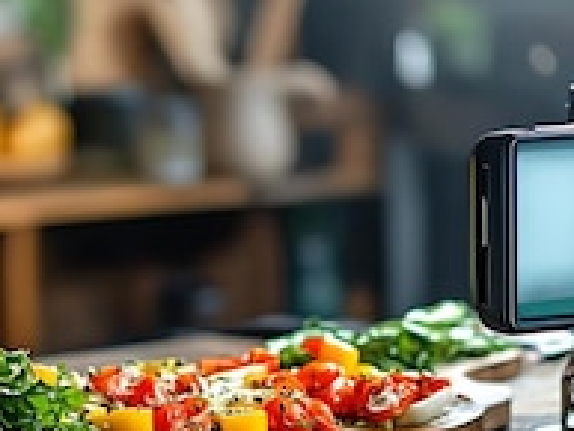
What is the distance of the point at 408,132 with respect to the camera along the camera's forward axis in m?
6.56

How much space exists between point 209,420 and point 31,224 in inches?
116

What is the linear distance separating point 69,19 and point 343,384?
326 centimetres

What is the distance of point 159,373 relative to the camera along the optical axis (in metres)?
3.26

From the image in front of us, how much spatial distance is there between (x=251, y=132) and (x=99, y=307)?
59cm

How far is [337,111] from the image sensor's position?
255 inches

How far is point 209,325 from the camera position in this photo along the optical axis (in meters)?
6.49

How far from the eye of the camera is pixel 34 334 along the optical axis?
6.05 metres

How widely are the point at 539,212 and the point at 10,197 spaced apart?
9.79ft

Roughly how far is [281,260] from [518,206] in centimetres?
362

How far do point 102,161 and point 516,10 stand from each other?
3.22 ft

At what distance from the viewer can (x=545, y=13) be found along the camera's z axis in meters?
6.31

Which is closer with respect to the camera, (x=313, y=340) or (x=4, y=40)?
(x=313, y=340)

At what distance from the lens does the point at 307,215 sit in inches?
259

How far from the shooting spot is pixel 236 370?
132 inches

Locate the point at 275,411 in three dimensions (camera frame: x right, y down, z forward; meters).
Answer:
(-0.01, 0.21, 3.00)

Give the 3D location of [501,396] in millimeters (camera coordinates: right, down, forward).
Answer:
(245, 208, 3266)

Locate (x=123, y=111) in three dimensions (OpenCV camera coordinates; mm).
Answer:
(-362, -231, 6296)

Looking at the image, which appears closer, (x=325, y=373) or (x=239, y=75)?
(x=325, y=373)

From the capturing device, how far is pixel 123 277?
654 cm
